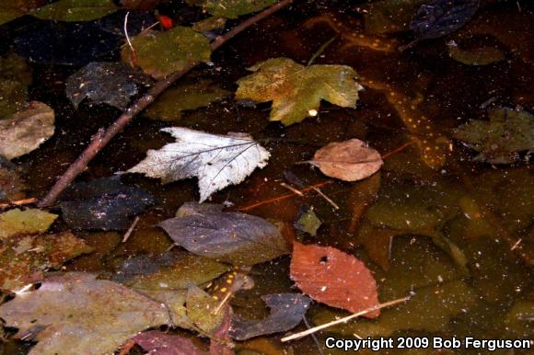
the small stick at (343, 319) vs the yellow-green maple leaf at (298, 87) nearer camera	small stick
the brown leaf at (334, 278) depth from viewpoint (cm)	53.6
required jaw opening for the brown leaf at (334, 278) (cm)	3.3
